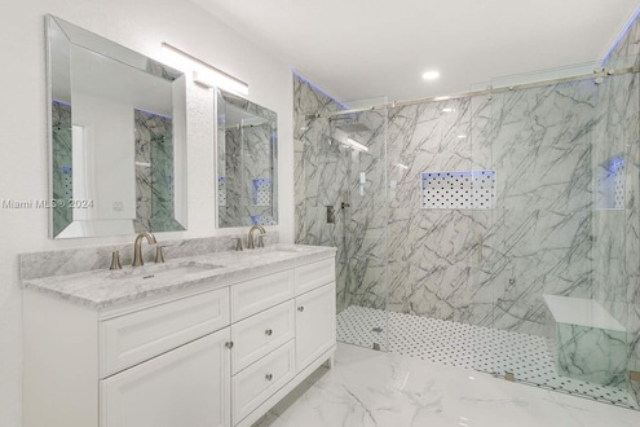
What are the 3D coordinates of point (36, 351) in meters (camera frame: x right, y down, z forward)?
(-1.08, 0.53, 1.32)

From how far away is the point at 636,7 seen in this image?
1768mm

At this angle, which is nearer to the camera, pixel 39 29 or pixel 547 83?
pixel 39 29

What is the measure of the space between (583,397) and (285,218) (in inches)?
97.5

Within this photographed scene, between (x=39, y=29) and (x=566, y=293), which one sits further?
(x=566, y=293)

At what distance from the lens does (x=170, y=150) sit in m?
1.90

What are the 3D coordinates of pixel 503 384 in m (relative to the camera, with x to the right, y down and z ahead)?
(1.29, 1.19, 2.16)

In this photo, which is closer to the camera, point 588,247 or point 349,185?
point 588,247

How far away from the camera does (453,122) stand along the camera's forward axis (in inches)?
131

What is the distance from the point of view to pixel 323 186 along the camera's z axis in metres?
3.20

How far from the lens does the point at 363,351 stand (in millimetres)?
2790

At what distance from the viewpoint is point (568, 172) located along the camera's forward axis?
225cm

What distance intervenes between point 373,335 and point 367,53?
250 cm

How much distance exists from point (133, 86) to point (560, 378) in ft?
10.8

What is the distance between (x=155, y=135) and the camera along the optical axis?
6.03 ft

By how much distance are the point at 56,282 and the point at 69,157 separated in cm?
56

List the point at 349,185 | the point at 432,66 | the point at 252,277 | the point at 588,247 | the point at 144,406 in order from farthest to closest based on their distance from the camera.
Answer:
the point at 349,185
the point at 432,66
the point at 588,247
the point at 252,277
the point at 144,406

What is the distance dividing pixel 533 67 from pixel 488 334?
7.64 feet

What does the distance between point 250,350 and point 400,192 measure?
259cm

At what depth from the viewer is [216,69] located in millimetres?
2117

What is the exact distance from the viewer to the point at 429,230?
3.52m

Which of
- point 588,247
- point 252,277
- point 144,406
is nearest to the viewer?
point 144,406

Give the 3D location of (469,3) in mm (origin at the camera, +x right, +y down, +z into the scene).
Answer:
(922, -1286, 1833)
